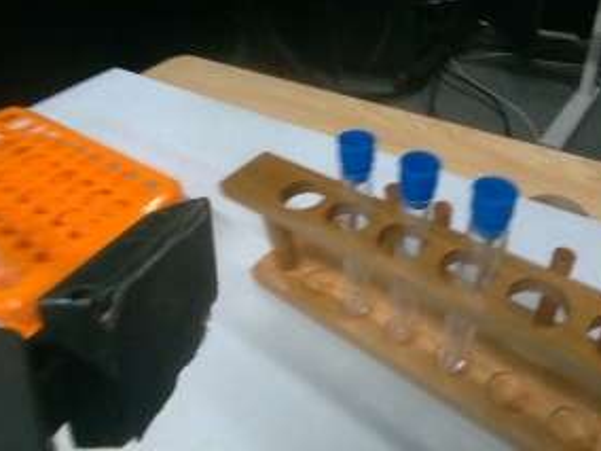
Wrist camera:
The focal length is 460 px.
The longest visible dimension of the blue cap at (420, 161) is 0.02 m.
The picture puts the blue-capped tube at (494, 191) at a depth of 0.16 m.
Of the blue cap at (420, 161) and the orange rack, the lower depth value goes to the blue cap.
